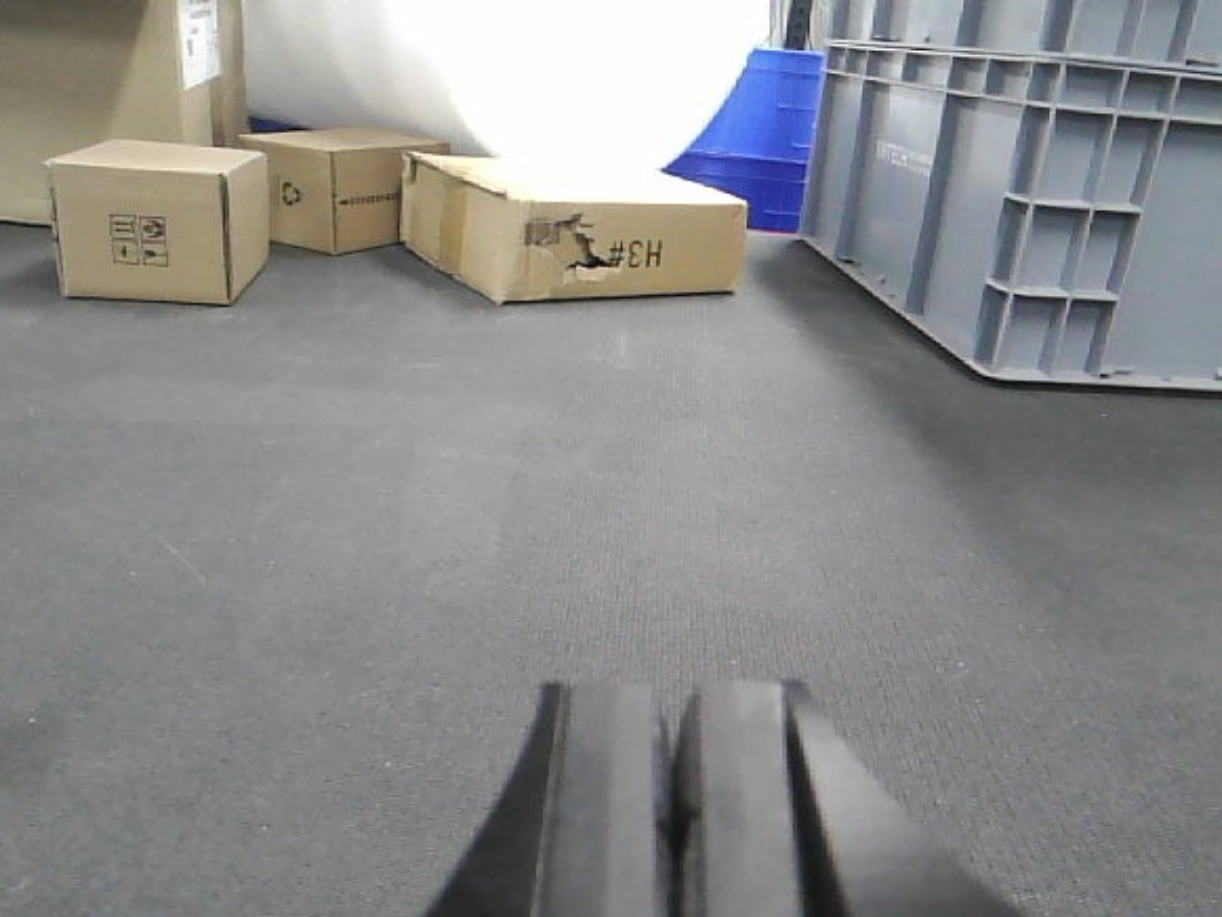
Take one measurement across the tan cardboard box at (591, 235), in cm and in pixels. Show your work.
Real size ≈ 32.6 cm
Endpoints: (402, 224), (744, 244)
Size in pixels = √((744 − 402)² + (244 − 224)²) = 343 px
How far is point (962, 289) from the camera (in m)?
0.80
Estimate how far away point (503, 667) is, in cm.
38.5
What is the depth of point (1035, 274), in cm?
72.3
